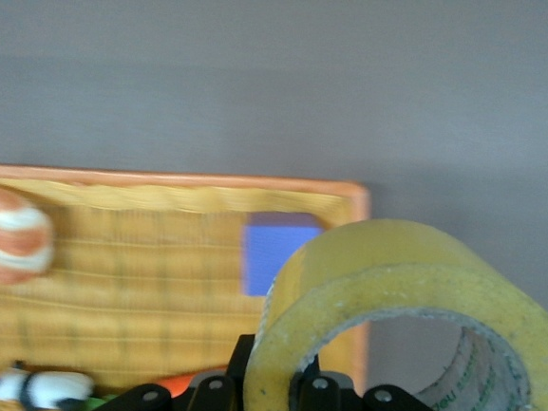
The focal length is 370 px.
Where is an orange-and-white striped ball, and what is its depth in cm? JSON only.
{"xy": [18, 235], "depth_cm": 30.1}
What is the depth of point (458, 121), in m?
0.352
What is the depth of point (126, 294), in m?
0.366
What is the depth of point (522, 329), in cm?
11.1
